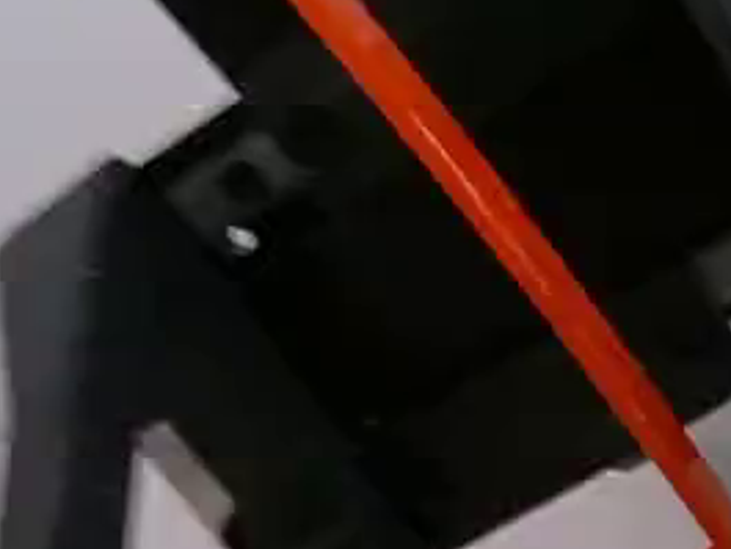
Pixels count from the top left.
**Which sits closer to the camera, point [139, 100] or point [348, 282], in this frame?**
Comparing point [139, 100] with point [348, 282], the nearer to the camera is point [348, 282].

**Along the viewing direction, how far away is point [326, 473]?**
From the lens, point [326, 473] is about 5.6 in away.

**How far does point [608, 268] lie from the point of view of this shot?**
Point [608, 268] has a depth from the camera of 5.6 in.

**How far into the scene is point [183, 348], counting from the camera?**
In this image, the depth of point [183, 348] is roughly 5.3 in.

